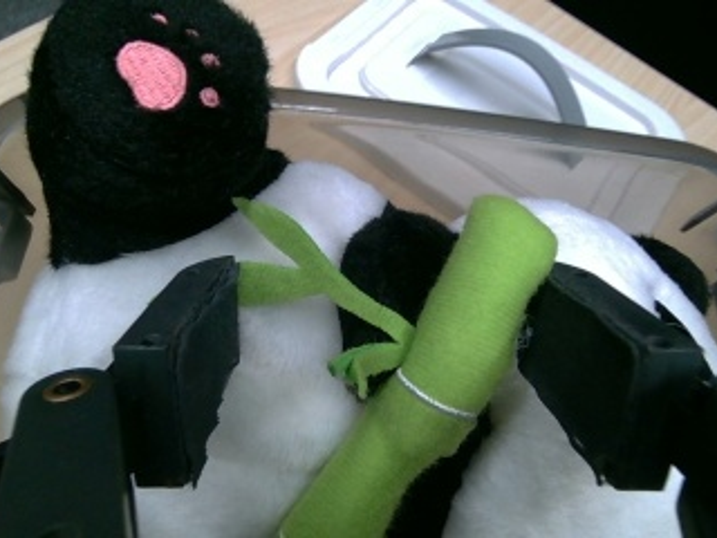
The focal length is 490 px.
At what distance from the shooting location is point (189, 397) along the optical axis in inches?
2.85

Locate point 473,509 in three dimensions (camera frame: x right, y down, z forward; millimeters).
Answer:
(24, 50, 101)

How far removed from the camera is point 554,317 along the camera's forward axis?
0.294ft

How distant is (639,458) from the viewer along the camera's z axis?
0.237ft

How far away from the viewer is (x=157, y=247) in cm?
10.7

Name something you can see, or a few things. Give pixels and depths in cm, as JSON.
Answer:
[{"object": "green bamboo stick", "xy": [447, 359], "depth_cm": 8.9}]

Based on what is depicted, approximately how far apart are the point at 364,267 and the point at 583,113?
254mm

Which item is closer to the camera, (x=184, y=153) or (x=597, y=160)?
(x=184, y=153)

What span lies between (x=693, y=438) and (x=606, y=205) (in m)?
0.121

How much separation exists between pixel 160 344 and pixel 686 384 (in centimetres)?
7.4

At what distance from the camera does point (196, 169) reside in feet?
0.367

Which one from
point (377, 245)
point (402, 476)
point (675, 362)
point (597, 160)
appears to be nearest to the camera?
point (675, 362)

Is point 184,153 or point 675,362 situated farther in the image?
point 184,153

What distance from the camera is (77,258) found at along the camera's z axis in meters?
0.104

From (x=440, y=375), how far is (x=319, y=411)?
28 millimetres

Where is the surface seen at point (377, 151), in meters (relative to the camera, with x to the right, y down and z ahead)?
(0.006, -0.037, 0.154)

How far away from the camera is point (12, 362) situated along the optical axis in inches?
4.21

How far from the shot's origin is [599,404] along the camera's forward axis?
7.7cm
